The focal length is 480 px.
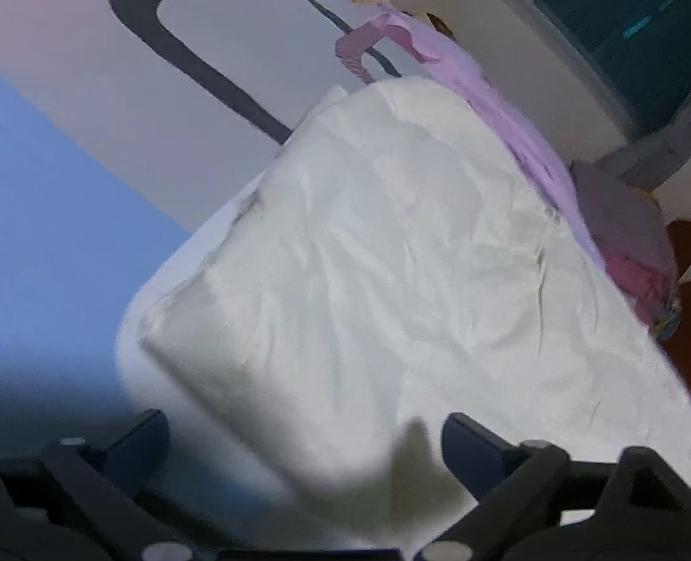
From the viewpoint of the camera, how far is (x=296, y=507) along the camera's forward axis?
0.14 metres

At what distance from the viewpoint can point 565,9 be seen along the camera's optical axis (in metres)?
1.46

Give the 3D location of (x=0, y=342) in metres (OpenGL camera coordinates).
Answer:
(-0.101, -0.017, -0.111)

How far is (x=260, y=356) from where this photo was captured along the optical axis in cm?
14.2

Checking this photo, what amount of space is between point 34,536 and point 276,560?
3.7cm

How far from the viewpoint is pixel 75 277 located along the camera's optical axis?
0.14 m

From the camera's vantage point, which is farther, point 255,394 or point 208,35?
point 208,35

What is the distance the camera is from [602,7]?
1.41 m

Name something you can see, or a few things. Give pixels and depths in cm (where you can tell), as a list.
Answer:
- pink cloth (454, 47): 73.6 cm
- white garment (384, 283)

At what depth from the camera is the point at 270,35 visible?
31.9 cm

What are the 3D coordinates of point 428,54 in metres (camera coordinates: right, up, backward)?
(0.123, 0.326, -0.623)

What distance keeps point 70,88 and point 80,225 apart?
0.08m

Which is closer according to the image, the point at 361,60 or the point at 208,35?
the point at 208,35

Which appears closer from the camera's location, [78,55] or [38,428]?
[38,428]

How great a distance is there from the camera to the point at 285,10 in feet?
1.19

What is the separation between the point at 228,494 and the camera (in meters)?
0.13

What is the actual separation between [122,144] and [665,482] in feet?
0.72

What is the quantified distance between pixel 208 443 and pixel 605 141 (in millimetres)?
2052
